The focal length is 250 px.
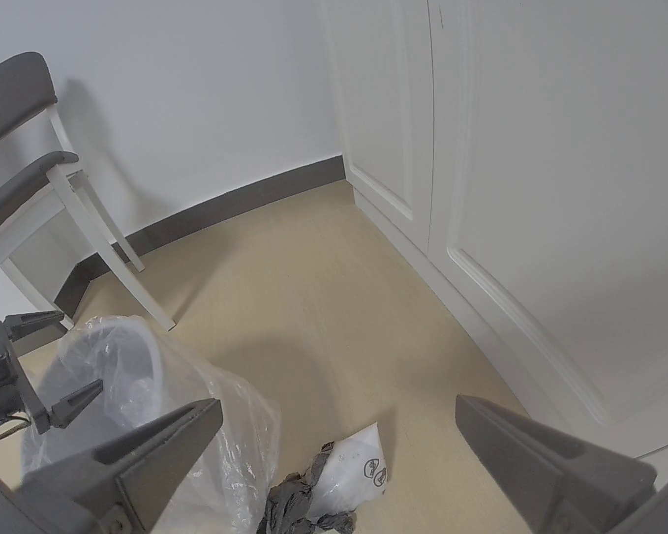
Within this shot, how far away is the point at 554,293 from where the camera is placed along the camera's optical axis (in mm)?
196

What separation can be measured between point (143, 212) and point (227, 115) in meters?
0.43

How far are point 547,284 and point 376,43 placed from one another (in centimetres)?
39.9

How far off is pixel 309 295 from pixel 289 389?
206 millimetres

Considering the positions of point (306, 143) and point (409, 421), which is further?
point (306, 143)

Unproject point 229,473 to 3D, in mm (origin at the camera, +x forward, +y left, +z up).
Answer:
(163, 87, -170)

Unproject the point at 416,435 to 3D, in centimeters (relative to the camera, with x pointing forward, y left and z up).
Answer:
(30.4, -11.6, -23.4)

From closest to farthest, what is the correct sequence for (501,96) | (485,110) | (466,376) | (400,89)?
(501,96)
(485,110)
(400,89)
(466,376)

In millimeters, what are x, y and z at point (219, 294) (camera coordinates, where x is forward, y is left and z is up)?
(589, 280, -65)

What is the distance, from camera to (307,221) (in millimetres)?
762

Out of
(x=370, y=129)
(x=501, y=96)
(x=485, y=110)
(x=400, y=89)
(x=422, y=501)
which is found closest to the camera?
(x=501, y=96)

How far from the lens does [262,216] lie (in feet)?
2.74

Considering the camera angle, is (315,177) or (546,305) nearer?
(546,305)

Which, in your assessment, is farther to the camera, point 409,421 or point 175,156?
point 175,156

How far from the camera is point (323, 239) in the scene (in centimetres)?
67.6

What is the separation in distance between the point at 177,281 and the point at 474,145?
2.461 ft

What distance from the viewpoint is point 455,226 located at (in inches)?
12.74

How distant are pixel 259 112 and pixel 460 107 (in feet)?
2.19

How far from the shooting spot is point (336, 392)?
37.4 cm

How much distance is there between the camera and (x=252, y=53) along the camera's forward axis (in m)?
0.59

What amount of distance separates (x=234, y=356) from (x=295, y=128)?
700mm

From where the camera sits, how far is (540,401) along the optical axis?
0.808 feet

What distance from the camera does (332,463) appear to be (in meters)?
0.24
